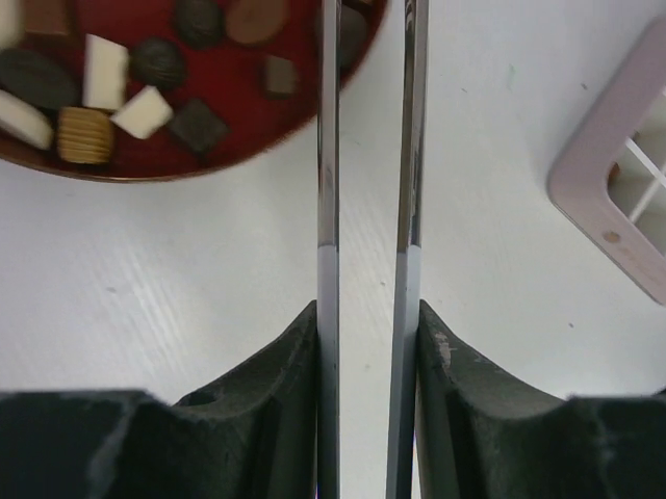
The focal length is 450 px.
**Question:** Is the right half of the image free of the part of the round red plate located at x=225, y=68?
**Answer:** Yes.

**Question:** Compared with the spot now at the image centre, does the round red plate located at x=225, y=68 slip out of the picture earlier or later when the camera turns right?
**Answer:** Earlier.

